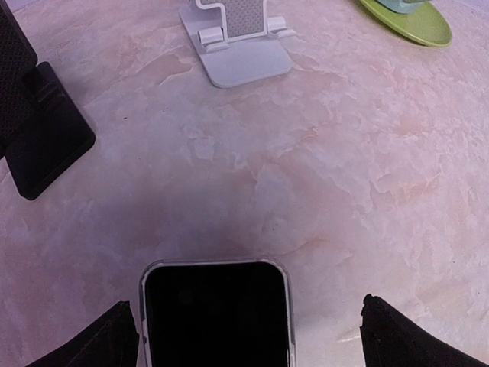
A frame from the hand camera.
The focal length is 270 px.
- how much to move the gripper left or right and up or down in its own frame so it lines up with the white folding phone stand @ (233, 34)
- Move 0.9 centimetres left and 10.6 centimetres up.
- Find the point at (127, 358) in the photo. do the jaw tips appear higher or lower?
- The jaw tips are higher in the photo.
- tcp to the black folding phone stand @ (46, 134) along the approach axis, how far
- Around 9.4 centimetres forward.
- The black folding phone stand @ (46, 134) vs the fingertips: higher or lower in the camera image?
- In the camera image, the black folding phone stand @ (46, 134) appears higher than the fingertips.
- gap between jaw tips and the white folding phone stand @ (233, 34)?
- Roughly 17.3 centimetres.
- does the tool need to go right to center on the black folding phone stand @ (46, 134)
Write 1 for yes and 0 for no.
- 0
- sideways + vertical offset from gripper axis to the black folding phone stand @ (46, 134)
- You'd move 14.4 centimetres left and 5.1 centimetres up.
